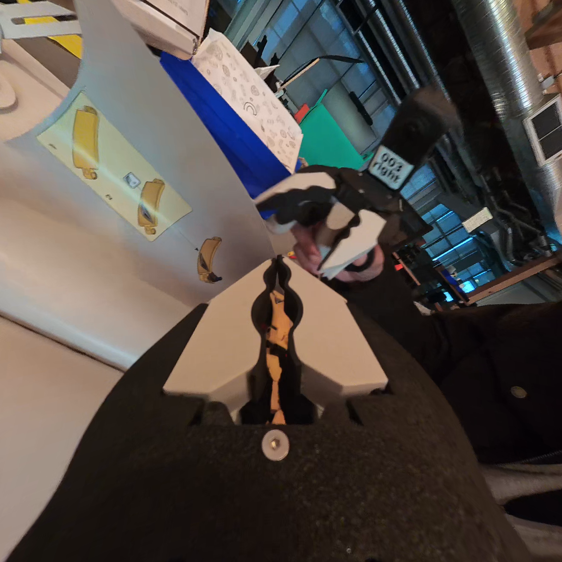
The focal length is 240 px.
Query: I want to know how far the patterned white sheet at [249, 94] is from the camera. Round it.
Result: The camera is separated from the patterned white sheet at [249, 94] by 45 cm.
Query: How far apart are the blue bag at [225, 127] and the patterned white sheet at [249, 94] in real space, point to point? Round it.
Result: distance from the blue bag at [225, 127] to the patterned white sheet at [249, 94] is roughly 14 cm
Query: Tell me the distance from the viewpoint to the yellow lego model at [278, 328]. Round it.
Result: Seen from the camera, the yellow lego model at [278, 328] lies at a depth of 23 cm.
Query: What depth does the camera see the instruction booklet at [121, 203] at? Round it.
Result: The distance between the lens and the instruction booklet at [121, 203] is 20 cm.
